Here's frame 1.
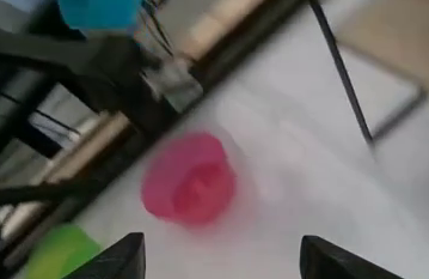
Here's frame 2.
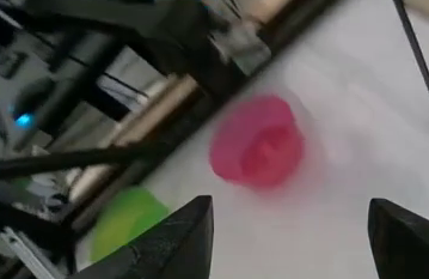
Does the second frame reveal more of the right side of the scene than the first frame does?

no

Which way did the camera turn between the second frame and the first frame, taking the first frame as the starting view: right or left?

left

